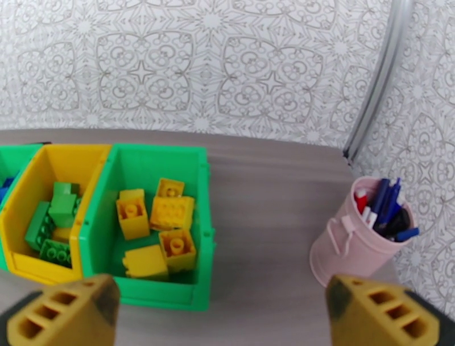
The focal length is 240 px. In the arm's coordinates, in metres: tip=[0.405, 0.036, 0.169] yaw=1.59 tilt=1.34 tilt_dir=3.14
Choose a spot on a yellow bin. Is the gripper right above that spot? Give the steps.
Yellow bin: at (78, 164)
Where the gripper would land: (212, 342)
Gap right in the image ≈ -0.195 m
Gap up in the image ≈ 0.185 m
Image right, in the arm's axes = (cos(yaw), sin(yaw)) = (cos(1.59), sin(1.59)) = (-0.019, 1.000)
Image up, in the arm's axes = (-sin(yaw), cos(yaw)) = (-1.000, -0.019)
Move = gap right × image right + gap up × image up = -0.195 × (-0.019, 1.000) + 0.185 × (-1.000, -0.019) = (-0.181, -0.199) m
New position = tip + move = (0.405, 0.036) + (-0.181, -0.199) = (0.224, -0.163) m
Distance to move = √((-0.181)² + (-0.199)²) = 0.269 m
Lined up (within 0.02 m)? 0.269 ≥ 0.02, so no
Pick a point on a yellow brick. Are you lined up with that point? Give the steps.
Yellow brick: at (143, 262)
Where the gripper would land: (212, 342)
Gap right in the image ≈ -0.074 m
Gap up in the image ≈ 0.070 m
Image right, in the arm's axes = (cos(yaw), sin(yaw)) = (cos(1.59), sin(1.59)) = (-0.019, 1.000)
Image up, in the arm's axes = (-sin(yaw), cos(yaw)) = (-1.000, -0.019)
Move = gap right × image right + gap up × image up = -0.074 × (-0.019, 1.000) + 0.070 × (-1.000, -0.019) = (-0.069, -0.075) m
New position = tip + move = (0.405, 0.036) + (-0.069, -0.075) = (0.336, -0.039) m
Distance to move = √((-0.069)² + (-0.075)²) = 0.102 m
Lined up (within 0.02 m)? 0.102 ≥ 0.02, so no
